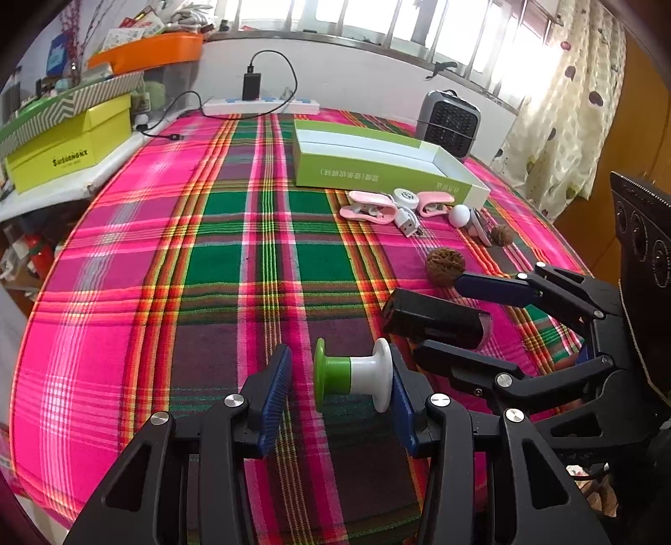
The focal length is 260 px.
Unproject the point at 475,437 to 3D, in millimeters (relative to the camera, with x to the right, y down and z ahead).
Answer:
(43, 47, 61)

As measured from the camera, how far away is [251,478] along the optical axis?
8.4 cm

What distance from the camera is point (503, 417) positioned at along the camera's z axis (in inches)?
2.46

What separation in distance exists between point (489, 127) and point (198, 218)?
938mm

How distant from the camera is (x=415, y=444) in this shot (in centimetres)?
6.3

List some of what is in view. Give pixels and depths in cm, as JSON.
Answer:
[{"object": "plaid tablecloth", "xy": [167, 252], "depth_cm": 15.5}]

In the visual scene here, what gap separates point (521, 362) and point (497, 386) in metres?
0.097

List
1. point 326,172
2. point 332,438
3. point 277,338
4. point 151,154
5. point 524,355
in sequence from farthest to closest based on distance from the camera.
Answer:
1. point 151,154
2. point 326,172
3. point 524,355
4. point 277,338
5. point 332,438

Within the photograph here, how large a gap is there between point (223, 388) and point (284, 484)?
53 millimetres

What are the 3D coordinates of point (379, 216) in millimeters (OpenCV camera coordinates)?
(38, -59, 216)

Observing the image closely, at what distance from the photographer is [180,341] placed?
118 mm

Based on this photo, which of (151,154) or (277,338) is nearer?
(277,338)

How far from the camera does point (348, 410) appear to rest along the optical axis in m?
0.114

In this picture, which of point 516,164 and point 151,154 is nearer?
point 151,154

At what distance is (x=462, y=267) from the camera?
16.6 cm

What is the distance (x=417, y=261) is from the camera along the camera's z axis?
0.197 meters

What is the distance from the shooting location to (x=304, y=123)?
11.86 inches

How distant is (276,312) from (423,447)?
4.15 inches
